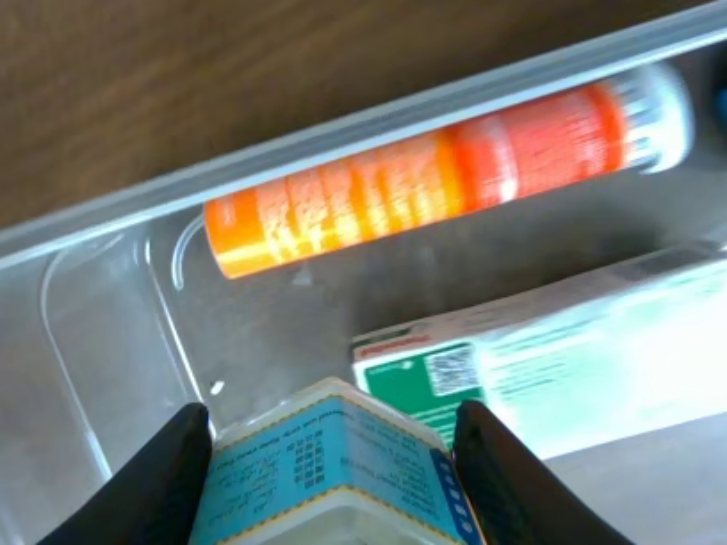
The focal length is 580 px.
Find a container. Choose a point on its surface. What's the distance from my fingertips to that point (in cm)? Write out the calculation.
Where the fingertips would meet: at (335, 434), depth ~ 9.5 cm
Container: at (594, 130), depth ~ 15.7 cm
Ahead = object depth - fingertip depth = 15.7 - 9.5 = 6.2 cm
Right of the fingertips ~ 7.0 cm
Down from the fingertips ~ -6.1 cm
Total distance = sqrt(ahead**2 + right**2 + down**2) = sqrt(6.2**2 + 7.0**2 + (-6.1)**2) = 11.2 cm
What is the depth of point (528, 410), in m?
0.179
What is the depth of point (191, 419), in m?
0.087
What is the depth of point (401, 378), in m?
0.176
